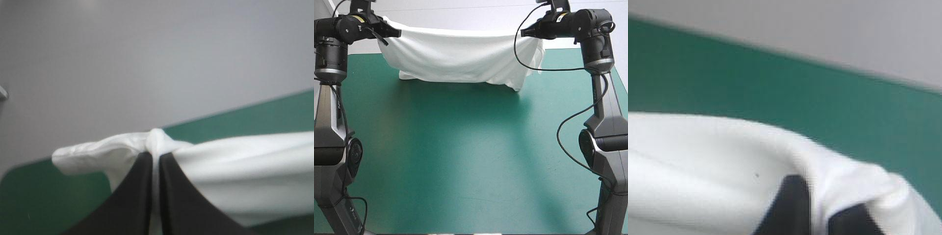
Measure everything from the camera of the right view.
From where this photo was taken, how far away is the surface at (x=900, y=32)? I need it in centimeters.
Close to 147.2 centimeters.
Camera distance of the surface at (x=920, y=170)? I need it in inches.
It's 17.5 inches away.
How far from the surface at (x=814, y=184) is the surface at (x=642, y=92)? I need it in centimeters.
approx 44.5 centimeters
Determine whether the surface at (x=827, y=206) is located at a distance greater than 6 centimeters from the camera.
Yep
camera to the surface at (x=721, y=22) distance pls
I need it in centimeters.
I'd estimate 159.0 centimeters.
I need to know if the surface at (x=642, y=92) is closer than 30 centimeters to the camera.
Nope
